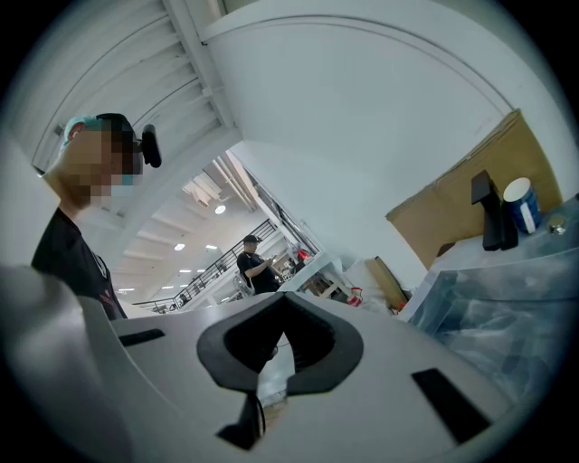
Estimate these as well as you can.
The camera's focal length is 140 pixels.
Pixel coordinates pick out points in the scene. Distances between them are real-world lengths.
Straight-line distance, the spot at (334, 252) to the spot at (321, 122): 1.50 m.
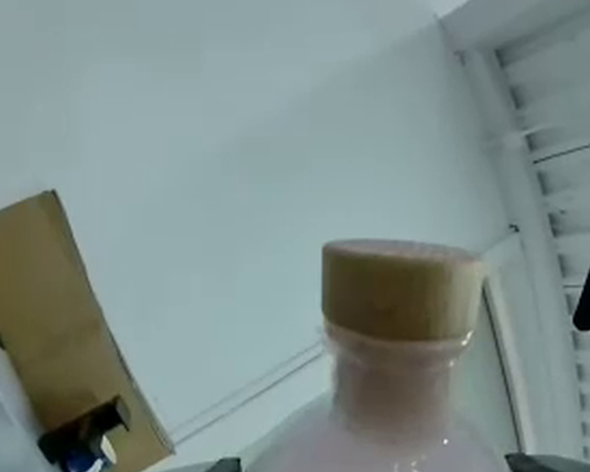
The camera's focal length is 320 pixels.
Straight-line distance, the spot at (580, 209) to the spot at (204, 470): 1.98 m.
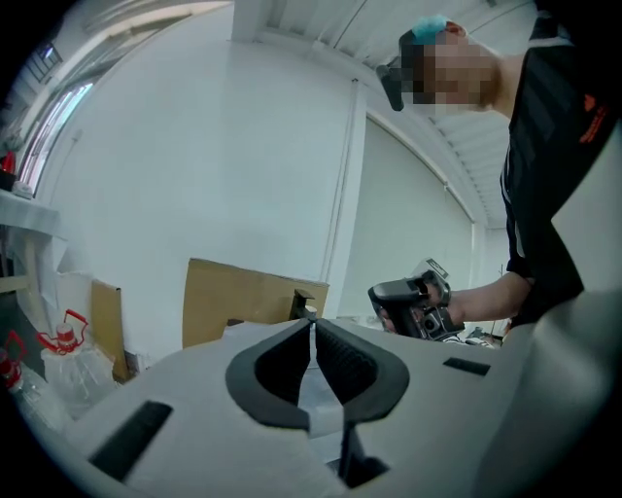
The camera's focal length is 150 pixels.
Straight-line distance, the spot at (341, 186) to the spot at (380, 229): 0.55 m.
